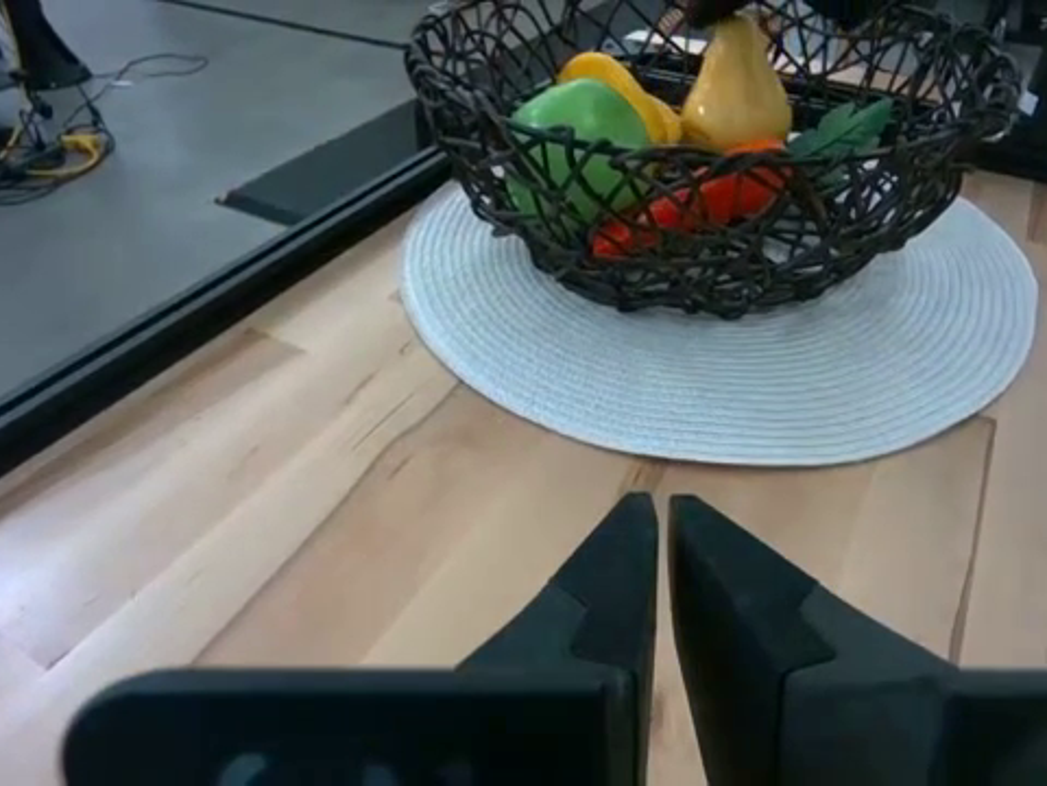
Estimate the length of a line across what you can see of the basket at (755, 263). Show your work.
Real span ≈ 23.8 cm
Opposite edges: (450, 159), (963, 159)
Span in the image = 963 − 450 = 513 px
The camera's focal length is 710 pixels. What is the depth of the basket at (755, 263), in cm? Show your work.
Depth = focal length × real span / span in the image = 710 × 23.8 / 513 = 32.9 cm
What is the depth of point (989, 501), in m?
0.288
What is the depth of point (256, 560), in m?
0.268
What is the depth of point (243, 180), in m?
2.290
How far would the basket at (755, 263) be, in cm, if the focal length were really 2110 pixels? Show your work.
Depth = focal length × real span / span in the image = 2110 × 23.8 / 513 = 97.9 cm
